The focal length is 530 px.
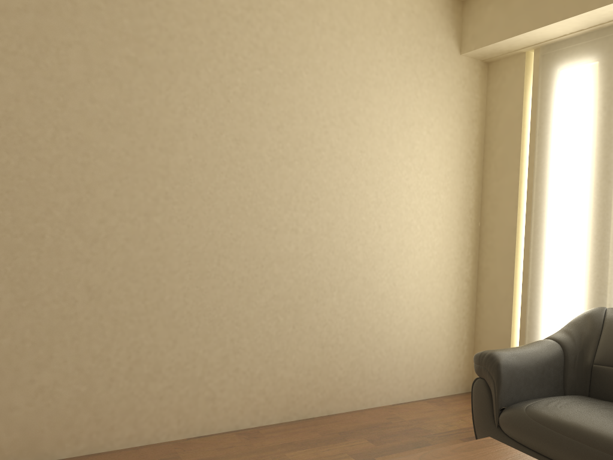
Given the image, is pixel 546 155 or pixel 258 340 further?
pixel 546 155

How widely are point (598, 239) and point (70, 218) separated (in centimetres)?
311

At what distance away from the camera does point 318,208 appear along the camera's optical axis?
3.46 m

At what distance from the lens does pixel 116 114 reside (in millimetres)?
2824

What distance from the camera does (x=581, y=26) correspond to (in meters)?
3.36

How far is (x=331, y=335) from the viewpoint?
11.6 feet

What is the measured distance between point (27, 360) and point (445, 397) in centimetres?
288

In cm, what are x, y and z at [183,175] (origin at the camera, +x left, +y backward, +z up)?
(70, -301, 31)

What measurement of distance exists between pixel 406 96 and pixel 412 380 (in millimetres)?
2060

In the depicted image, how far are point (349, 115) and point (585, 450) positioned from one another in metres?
2.32

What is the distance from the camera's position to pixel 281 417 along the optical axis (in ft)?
11.1

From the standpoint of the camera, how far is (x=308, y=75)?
339 centimetres

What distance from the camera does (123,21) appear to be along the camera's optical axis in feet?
9.27

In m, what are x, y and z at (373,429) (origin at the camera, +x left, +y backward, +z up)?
(-0.42, -3.35, -1.25)

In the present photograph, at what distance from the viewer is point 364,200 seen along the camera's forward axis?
364cm

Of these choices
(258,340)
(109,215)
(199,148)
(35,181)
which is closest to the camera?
(35,181)

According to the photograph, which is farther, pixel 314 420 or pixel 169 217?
pixel 314 420

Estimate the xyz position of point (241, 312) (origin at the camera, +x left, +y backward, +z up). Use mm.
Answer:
(394, -3218, -503)

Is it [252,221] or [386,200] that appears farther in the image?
[386,200]

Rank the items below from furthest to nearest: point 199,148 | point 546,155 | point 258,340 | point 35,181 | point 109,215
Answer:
1. point 546,155
2. point 258,340
3. point 199,148
4. point 109,215
5. point 35,181

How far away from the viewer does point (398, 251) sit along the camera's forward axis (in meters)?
3.80

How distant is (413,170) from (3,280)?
105 inches

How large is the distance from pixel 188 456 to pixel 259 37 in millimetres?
2432
